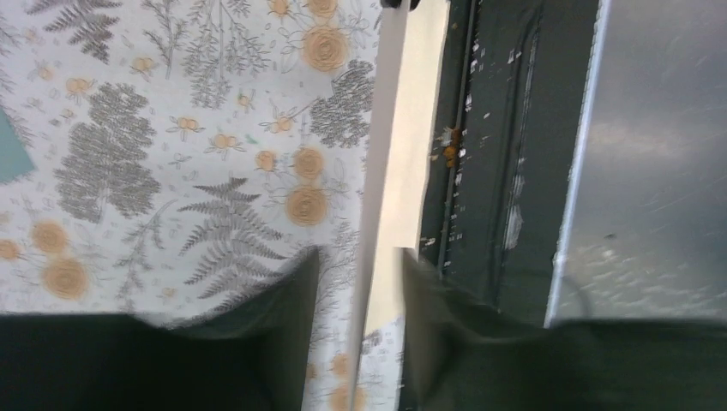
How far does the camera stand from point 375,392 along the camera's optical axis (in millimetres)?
397

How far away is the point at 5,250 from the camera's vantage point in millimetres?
337

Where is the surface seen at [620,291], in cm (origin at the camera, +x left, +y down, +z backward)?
(-28.3, 9.1, -40.4)

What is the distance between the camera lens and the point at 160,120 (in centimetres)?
33.3

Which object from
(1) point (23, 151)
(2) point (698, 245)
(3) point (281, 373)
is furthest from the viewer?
(2) point (698, 245)

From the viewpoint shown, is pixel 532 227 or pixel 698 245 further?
pixel 698 245

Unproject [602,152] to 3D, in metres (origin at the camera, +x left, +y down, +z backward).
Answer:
(-0.244, -0.058, -0.376)

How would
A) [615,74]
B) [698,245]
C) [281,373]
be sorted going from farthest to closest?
[698,245] > [615,74] > [281,373]

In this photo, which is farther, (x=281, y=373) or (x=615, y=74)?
(x=615, y=74)

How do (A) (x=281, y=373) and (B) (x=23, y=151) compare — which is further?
(B) (x=23, y=151)

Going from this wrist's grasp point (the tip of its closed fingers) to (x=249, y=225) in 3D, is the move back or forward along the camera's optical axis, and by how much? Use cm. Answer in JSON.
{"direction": "forward", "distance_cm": 20.7}

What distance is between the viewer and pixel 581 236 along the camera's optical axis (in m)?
0.39

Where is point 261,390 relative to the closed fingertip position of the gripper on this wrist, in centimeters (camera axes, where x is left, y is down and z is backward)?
(1.8, 1.7, 7.8)

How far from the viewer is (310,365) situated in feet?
1.26

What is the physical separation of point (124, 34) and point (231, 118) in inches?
4.46

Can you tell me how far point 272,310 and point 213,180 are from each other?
11.56 inches

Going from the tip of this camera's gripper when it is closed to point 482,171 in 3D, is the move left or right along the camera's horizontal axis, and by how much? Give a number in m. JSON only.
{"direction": "right", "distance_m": 0.119}

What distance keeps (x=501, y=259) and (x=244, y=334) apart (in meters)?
0.36

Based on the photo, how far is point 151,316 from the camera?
0.36m

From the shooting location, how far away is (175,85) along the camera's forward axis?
1.080 feet

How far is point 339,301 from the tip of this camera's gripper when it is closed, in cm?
24.1

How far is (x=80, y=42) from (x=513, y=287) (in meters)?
0.47

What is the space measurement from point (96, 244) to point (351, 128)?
0.27m

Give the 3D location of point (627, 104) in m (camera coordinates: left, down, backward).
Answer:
(-0.267, -0.107, -0.371)

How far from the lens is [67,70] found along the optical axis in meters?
0.32

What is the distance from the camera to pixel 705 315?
42.0 cm

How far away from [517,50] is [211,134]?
30.1cm
